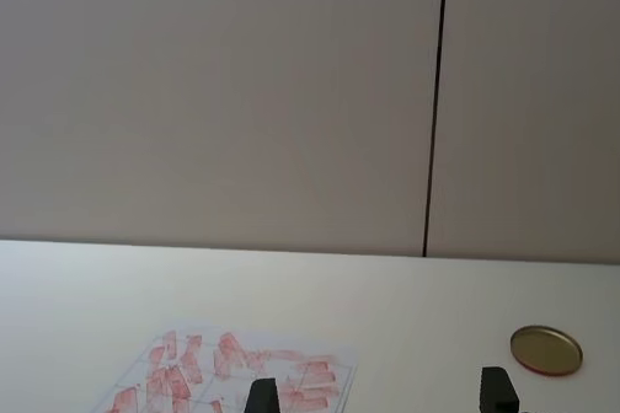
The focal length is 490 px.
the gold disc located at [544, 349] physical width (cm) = 6
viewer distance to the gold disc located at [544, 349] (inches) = 18
